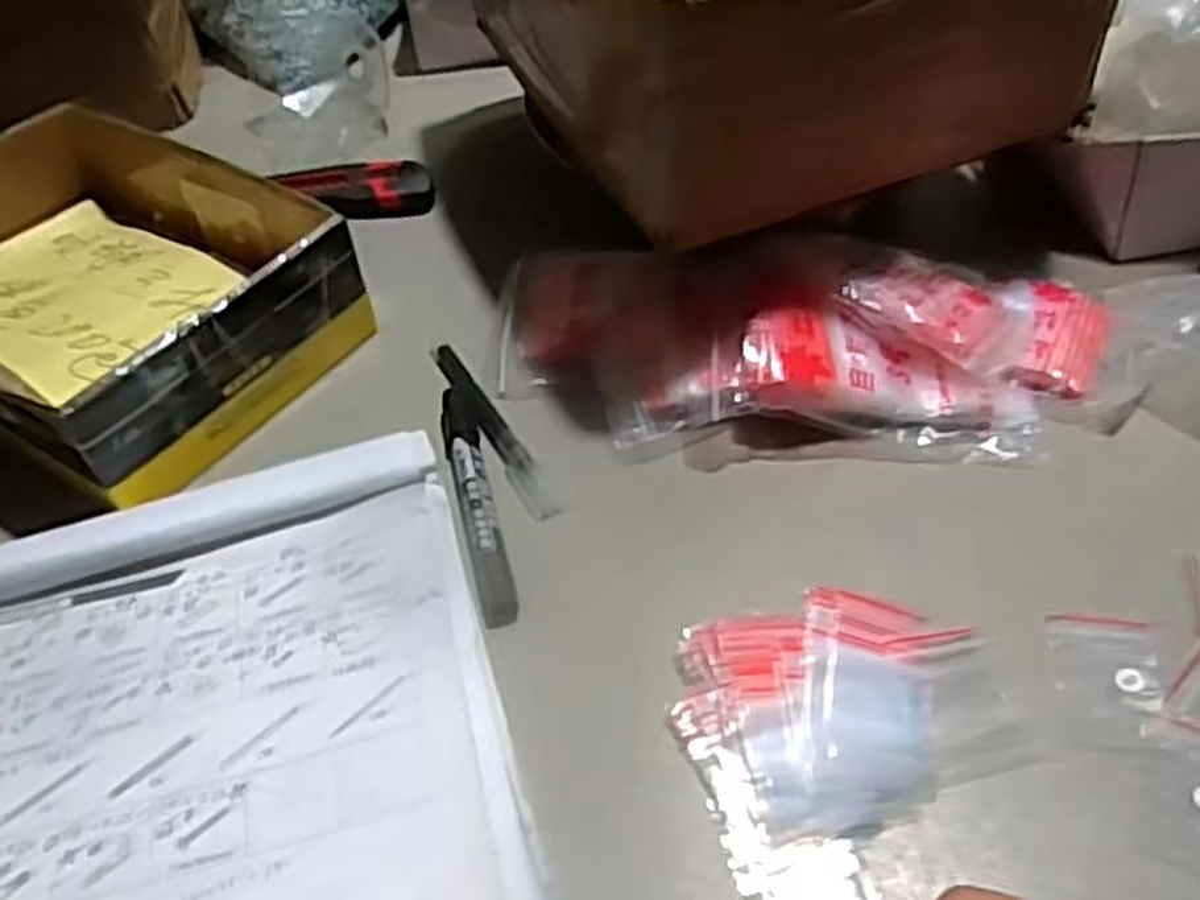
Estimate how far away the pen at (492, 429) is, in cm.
52.8
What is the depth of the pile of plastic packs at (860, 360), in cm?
51.9
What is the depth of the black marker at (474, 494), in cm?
48.7
